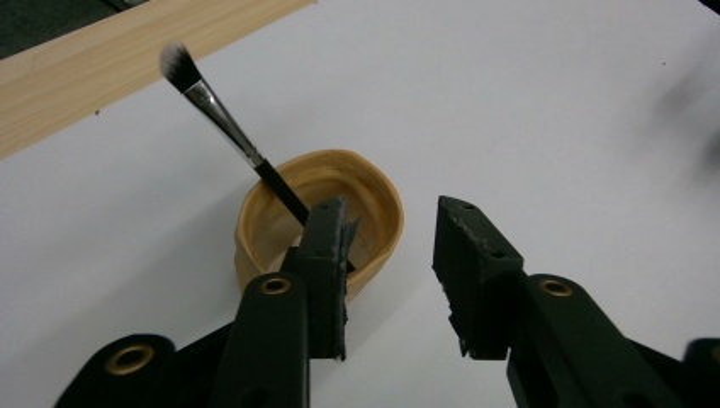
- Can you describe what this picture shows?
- A black two-fingered gripper is held over a tan cup-like container with a brush standing in it.
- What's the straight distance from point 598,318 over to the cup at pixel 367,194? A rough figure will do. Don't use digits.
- Fourteen centimetres
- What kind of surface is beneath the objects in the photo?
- They are on a plain white surface.
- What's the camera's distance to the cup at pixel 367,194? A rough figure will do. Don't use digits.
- Nineteen centimetres
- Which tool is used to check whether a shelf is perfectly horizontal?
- A spirit level
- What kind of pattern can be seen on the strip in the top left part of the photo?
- Light wood grain
